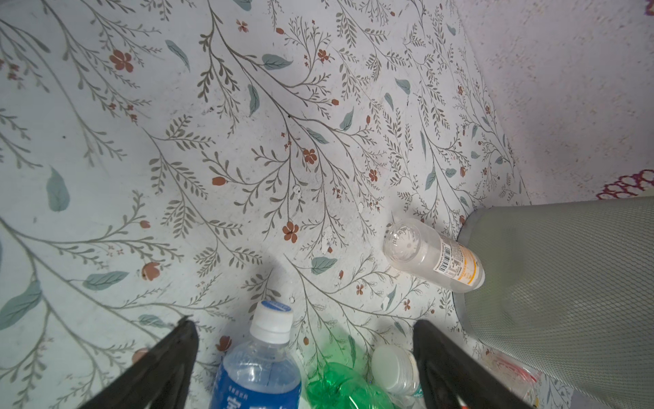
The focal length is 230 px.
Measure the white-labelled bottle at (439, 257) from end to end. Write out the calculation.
True size ≈ 13.5 cm
Endpoints: (386, 236), (484, 275)
Size in pixels = sqrt((484 - 386)^2 + (275 - 236)^2) = 105 px
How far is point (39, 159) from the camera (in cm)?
14.3
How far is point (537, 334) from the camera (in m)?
0.274
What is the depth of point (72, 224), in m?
0.149
